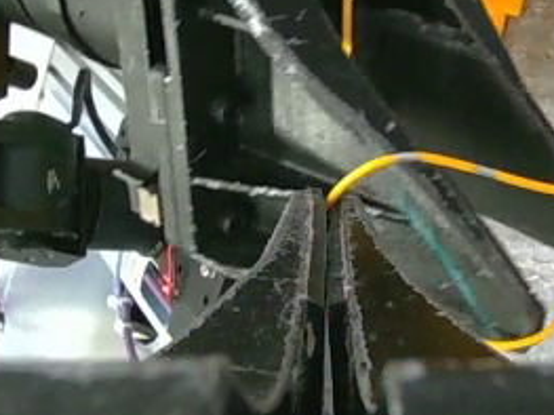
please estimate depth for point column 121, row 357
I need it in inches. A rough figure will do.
About 25 inches
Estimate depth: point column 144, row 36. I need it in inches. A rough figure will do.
About 7 inches
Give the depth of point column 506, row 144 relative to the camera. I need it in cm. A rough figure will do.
About 20 centimetres
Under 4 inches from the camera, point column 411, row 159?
Nope
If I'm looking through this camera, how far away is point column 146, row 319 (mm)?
About 626 millimetres
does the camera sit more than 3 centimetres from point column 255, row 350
Yep
